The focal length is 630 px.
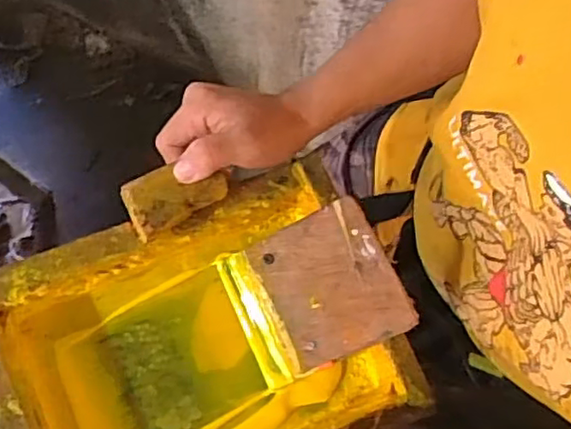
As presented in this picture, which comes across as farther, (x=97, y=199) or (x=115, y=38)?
(x=97, y=199)

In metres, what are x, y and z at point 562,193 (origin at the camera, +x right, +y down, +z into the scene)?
(0.139, -0.010, 0.318)

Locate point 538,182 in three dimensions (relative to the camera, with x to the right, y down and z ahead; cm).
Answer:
(13.6, -1.7, 34.1)

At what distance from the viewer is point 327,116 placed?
18.58 inches

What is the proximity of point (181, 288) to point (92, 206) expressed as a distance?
1250 millimetres

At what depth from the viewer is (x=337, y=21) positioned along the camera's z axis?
949mm

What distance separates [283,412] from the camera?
45.3 centimetres

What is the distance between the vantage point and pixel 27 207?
4.876 feet

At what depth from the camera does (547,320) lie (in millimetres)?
353

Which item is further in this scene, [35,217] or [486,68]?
[35,217]

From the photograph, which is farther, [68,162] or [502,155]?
[68,162]

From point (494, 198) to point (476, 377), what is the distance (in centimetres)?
24.9

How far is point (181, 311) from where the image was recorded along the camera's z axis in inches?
18.04

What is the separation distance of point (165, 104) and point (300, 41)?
63.5cm

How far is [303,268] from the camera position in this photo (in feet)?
1.464

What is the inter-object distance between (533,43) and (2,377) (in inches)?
13.95

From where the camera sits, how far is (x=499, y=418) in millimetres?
569

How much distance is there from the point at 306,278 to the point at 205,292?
3.05 inches

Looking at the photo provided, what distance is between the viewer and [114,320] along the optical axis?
0.445m

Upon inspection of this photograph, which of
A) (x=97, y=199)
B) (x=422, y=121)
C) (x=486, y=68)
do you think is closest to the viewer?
(x=486, y=68)

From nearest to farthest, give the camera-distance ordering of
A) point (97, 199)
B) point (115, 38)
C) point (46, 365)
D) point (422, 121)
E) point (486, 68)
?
point (486, 68)
point (46, 365)
point (422, 121)
point (115, 38)
point (97, 199)

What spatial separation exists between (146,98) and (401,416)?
1.315 m

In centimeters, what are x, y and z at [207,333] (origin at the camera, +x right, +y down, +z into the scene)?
(-5.7, 8.7, 45.9)
